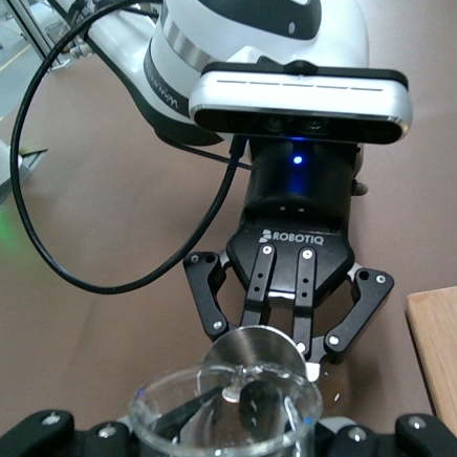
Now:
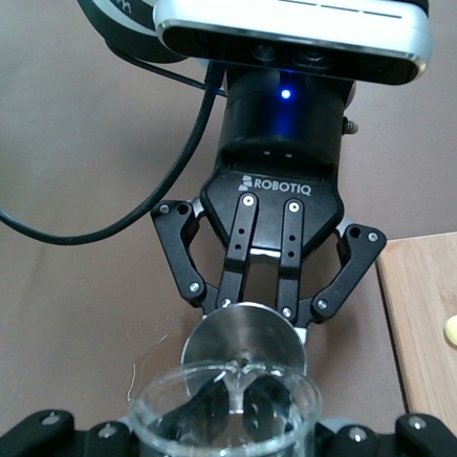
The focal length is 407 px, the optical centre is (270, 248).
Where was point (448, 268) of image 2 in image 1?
out of view
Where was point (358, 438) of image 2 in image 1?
on the gripper
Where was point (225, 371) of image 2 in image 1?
moved
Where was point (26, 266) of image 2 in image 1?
[78, 332]
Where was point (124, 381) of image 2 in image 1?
hidden
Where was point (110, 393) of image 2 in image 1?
hidden
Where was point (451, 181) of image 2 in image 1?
out of view
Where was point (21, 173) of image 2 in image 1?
[78, 250]
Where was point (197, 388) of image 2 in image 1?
moved
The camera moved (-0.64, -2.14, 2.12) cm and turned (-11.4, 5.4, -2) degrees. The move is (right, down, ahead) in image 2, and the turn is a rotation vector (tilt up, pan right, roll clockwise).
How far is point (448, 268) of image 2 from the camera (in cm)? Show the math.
In image 1: out of view, so can't triangulate
Depth by eye ~ 30.0 cm
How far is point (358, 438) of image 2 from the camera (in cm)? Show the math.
In image 1: it moves with the camera, so can't triangulate
Depth by eye ~ 10.8 cm
